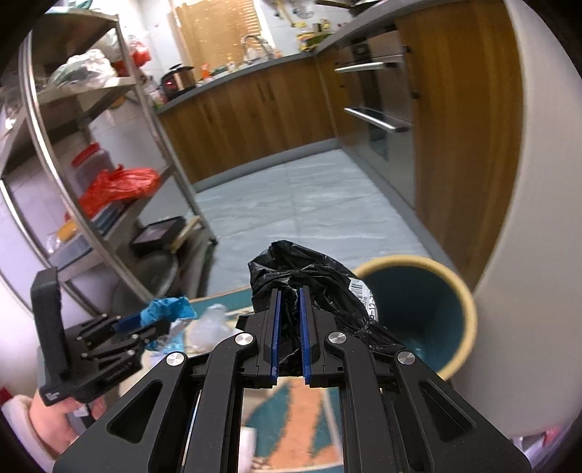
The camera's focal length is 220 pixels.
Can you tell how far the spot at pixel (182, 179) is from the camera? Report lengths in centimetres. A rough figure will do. ~87 centimetres
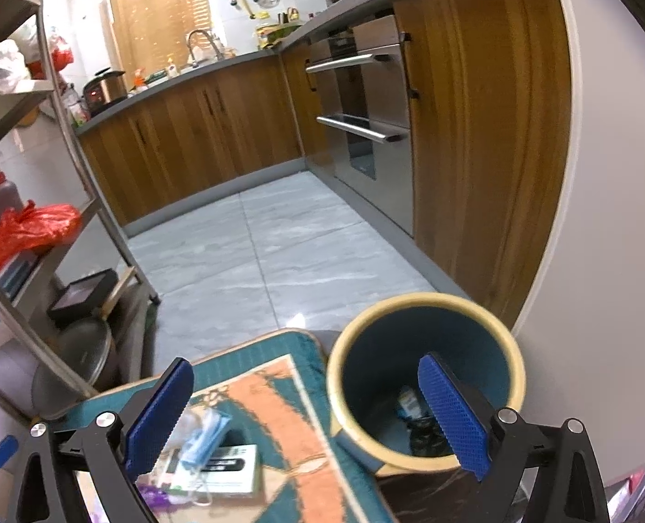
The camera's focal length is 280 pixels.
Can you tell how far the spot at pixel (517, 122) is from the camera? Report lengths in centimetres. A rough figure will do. ~31 centimetres
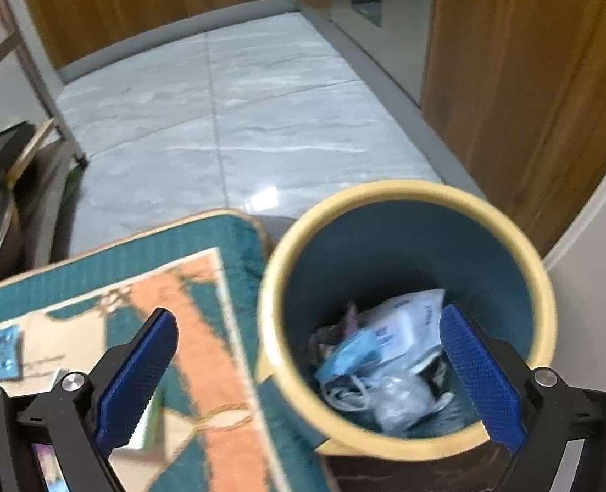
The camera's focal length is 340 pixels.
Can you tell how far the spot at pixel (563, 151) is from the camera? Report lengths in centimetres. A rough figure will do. ~31 centimetres
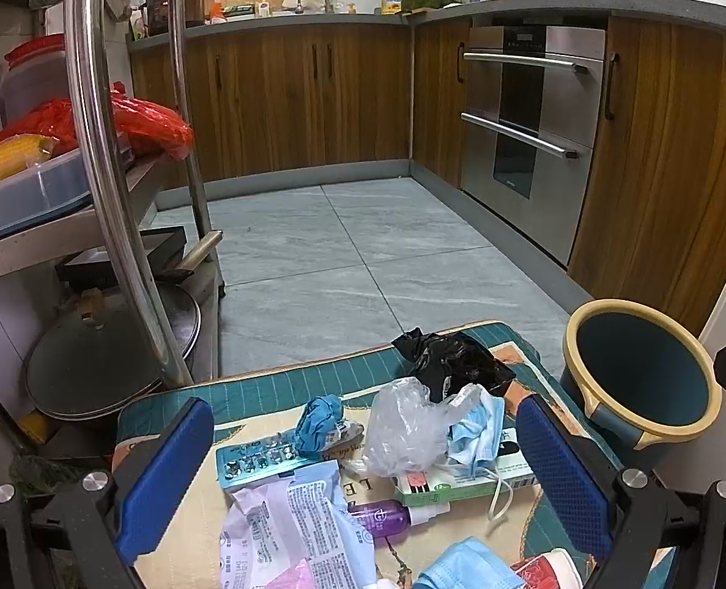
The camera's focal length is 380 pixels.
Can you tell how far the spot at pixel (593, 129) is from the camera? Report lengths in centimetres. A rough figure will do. ~66 centimetres
